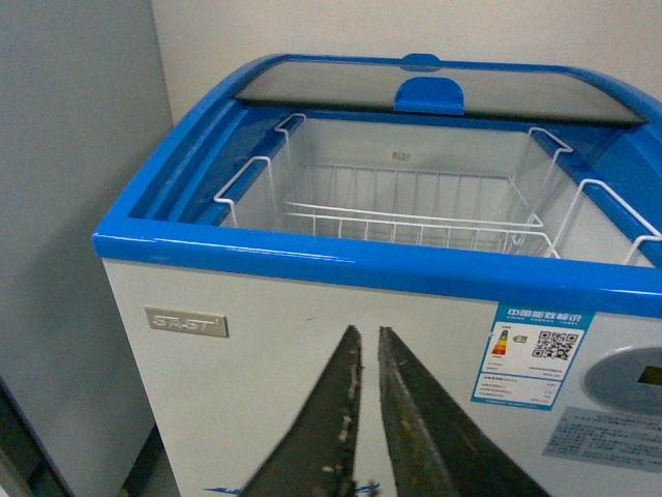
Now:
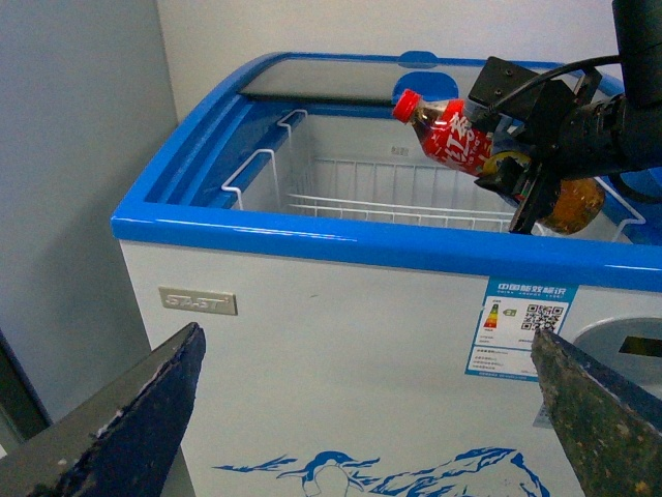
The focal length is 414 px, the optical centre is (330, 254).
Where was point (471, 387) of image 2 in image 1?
[477, 415]
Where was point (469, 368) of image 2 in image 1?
[475, 395]
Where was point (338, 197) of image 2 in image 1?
[337, 204]
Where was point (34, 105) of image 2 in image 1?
[20, 109]
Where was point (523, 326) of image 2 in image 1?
[534, 353]
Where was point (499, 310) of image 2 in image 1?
[508, 336]
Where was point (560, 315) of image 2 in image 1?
[574, 342]
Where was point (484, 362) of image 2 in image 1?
[491, 390]
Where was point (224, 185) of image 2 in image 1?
[217, 196]
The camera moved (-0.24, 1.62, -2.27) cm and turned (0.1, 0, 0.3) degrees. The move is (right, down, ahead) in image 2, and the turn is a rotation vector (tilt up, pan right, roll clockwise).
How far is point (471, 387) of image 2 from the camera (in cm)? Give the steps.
In image 1: (477, 415)
Lens distortion: small
Without the rotation = (477, 415) rotated by (-0.1, 0, -0.3) degrees = (478, 415)
Disparity in y = 415 - 387 = 28 px
Pixels from centre = 415 - 254 = 161 px
Depth = (focal length * move down - pixels from centre * move ahead) / disparity = (414 * 1.62 - 161 * (-2.27)) / 28 = (670.68 - (-365.47)) / 28 = 1036.15 / 28 = 37.0 cm
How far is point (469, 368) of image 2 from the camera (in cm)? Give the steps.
In image 1: (475, 395)
Lens distortion: small
Without the rotation = (475, 395) rotated by (-0.1, 0, -0.3) degrees = (476, 395)
Disparity in y = 395 - 368 = 27 px
Pixels from centre = 395 - 254 = 141 px
Depth = (focal length * move down - pixels from centre * move ahead) / disparity = (414 * 1.62 - 141 * (-2.27)) / 27 = (670.68 - (-320.07)) / 27 = 990.75 / 27 = 36.7 cm
